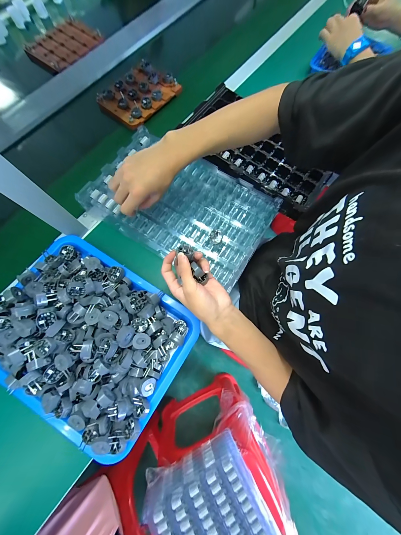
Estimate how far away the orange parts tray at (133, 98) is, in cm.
53.6
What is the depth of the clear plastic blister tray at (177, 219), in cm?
42.3
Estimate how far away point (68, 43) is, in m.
0.588
